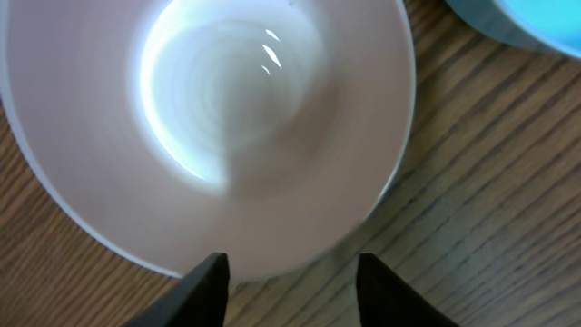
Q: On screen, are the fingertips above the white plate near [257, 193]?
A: Nope
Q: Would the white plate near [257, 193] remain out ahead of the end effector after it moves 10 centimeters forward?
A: Nope
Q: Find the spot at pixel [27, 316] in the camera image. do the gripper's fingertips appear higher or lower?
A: Higher
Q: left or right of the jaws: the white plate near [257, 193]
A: left
